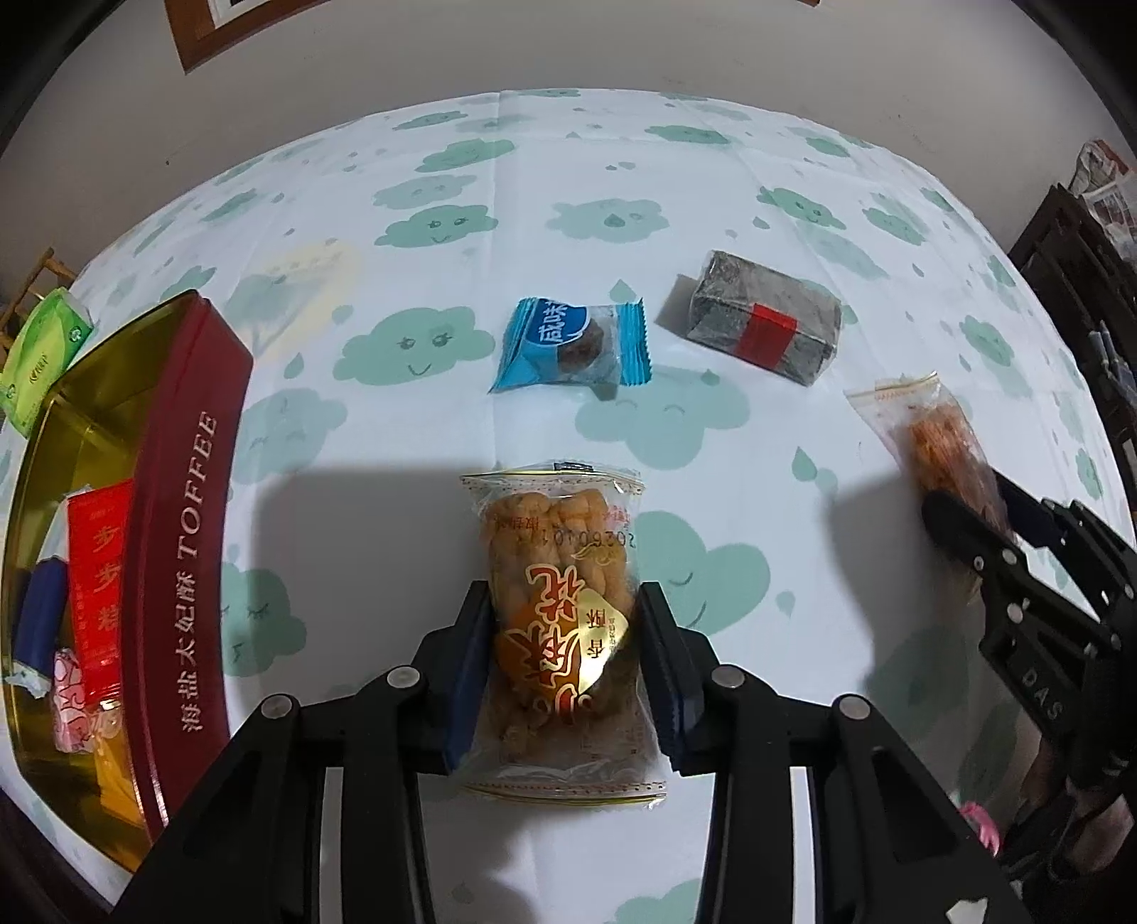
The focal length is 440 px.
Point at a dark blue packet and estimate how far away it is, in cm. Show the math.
Pixel: (554, 341)
Edge pixels: (567, 304), (571, 383)
Apparent size = √((571 - 567)² + (383 - 304)²) = 79 px
Physical size ≈ 2.7 cm
Depth = focal length × physical size / apparent size = 440 × 2.7 / 79 = 15.0 cm
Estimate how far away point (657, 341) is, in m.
0.167
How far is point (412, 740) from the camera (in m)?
0.064
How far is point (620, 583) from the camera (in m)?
0.107
